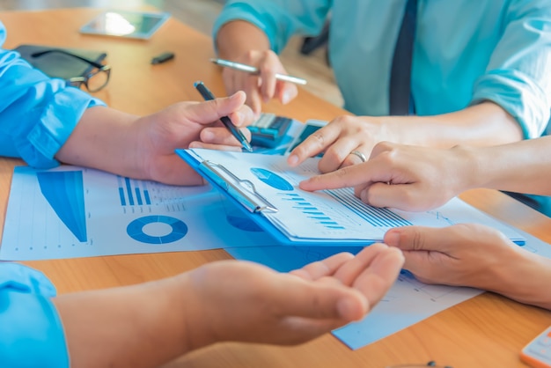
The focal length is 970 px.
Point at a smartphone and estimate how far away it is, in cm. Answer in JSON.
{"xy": [126, 24], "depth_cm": 146.4}
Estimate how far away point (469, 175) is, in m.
0.999
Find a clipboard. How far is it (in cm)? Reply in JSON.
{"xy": [313, 207], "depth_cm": 93.6}
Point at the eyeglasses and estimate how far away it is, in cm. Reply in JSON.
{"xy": [90, 77], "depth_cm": 123.8}
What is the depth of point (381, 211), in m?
0.967
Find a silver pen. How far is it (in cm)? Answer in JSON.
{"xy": [256, 71], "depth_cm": 121.2}
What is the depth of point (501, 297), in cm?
91.4
